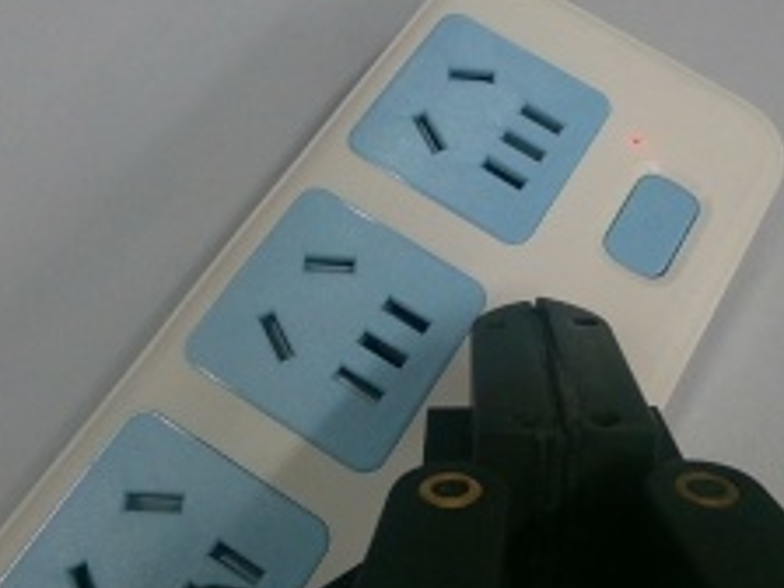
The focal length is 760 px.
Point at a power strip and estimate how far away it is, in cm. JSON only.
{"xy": [530, 166], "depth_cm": 12.6}
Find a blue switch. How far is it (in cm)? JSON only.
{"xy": [659, 211], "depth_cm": 12.6}
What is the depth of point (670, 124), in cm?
13.2
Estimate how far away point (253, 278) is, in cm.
11.5
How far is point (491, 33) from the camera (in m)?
0.134
